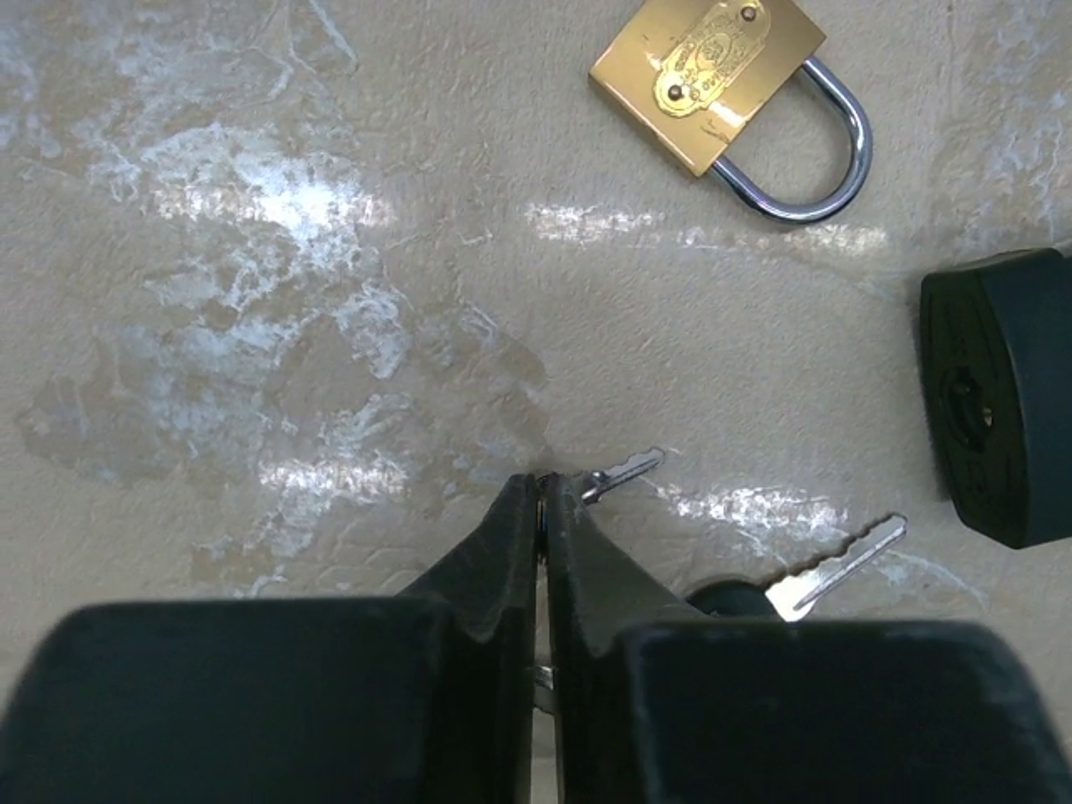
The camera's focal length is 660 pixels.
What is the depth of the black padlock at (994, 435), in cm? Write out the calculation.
Physical span ~ 5.7 cm
Opposite edges: (994, 258), (994, 540)
Span in the image = 540 - 258 = 282 px
Depth = focal length * physical span / span in the image = 660 * 5.7 / 282 = 13.3 cm
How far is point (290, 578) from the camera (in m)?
0.161
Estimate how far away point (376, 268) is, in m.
0.148
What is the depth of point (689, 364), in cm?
14.9
